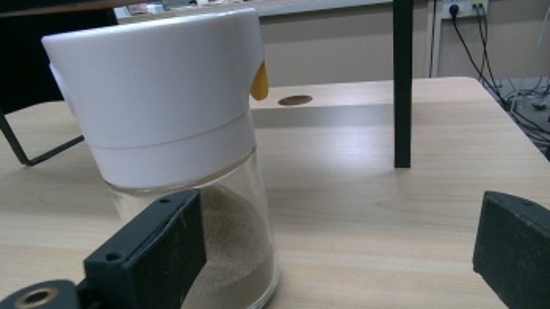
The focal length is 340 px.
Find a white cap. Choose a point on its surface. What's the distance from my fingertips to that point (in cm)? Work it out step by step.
Where the fingertips would meet: pixel (334, 203), depth ≈ 11.2 cm
White cap: pixel (155, 77), depth ≈ 9.3 cm
Forward = object depth - fingertip depth = 9.3 - 11.2 = -1.9 cm
Right of the fingertips ≈ -5.0 cm
Down from the fingertips ≈ -3.6 cm
Straight-line distance = √(forward² + right² + down²) = √((-1.9)² + (-5.0)² + (-3.6)²) = 6.4 cm
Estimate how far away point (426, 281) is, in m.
0.161
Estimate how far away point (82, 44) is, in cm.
8.7
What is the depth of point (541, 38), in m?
1.334
